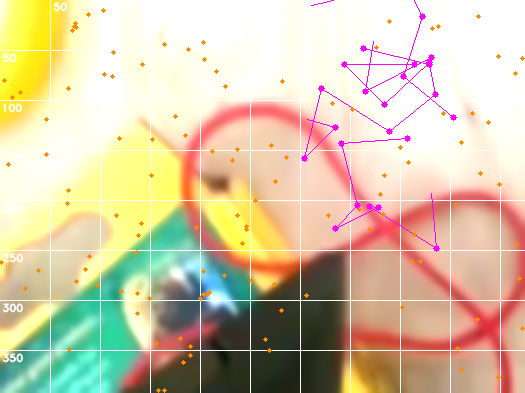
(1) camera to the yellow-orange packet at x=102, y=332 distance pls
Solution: 139 millimetres
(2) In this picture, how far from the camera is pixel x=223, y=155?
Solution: 141 millimetres
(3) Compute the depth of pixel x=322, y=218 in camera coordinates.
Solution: 134 millimetres
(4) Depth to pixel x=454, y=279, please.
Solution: 125 millimetres
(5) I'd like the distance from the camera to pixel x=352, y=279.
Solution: 132 millimetres
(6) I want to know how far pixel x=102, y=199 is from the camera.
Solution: 136 millimetres
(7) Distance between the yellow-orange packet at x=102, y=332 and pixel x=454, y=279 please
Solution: 67 millimetres
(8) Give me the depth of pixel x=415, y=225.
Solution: 127 millimetres
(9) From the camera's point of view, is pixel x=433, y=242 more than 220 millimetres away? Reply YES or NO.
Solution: NO
